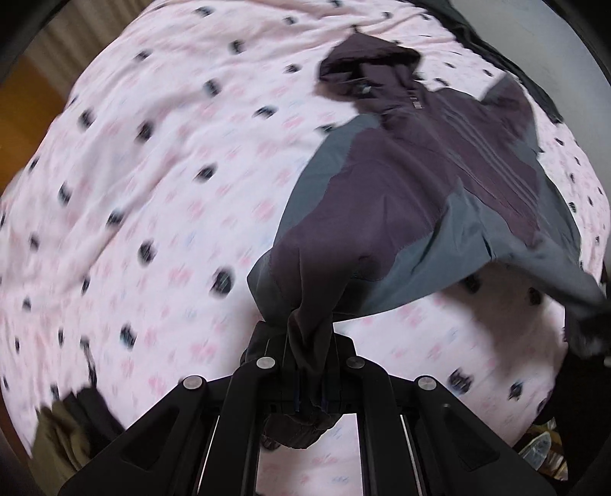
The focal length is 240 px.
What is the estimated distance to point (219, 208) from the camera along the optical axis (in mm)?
259

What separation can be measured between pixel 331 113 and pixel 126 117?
29.8 cm

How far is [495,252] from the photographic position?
149 millimetres

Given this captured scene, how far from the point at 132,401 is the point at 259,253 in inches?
10.39

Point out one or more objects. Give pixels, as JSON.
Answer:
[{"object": "dark garment", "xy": [497, 50]}]

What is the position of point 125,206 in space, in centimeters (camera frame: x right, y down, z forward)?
(-25.5, -7.1, 25.6)

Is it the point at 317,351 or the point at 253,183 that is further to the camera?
the point at 253,183

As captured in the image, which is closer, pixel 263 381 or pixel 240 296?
pixel 263 381

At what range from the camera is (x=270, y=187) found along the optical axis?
26.2 cm

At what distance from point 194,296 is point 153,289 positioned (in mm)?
62

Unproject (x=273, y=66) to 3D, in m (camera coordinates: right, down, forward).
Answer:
(-0.059, -0.349, 0.322)

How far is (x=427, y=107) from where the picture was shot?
0.706 feet

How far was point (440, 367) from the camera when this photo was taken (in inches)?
7.81

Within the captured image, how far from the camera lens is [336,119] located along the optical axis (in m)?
0.28

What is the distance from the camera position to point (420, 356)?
20.5 cm

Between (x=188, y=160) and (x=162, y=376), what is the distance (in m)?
0.28

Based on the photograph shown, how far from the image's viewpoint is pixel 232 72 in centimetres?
29.2

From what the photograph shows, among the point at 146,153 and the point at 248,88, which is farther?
the point at 248,88
